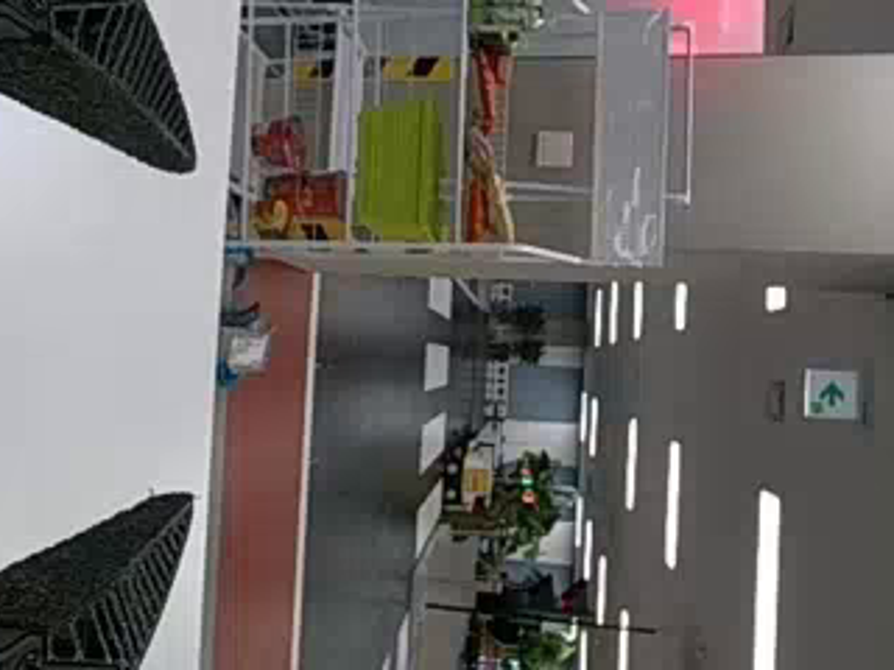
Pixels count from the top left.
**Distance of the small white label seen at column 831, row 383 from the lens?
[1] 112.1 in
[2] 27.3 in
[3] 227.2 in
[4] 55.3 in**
[1] 112.1 in

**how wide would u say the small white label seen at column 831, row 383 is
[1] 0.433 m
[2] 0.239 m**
[2] 0.239 m

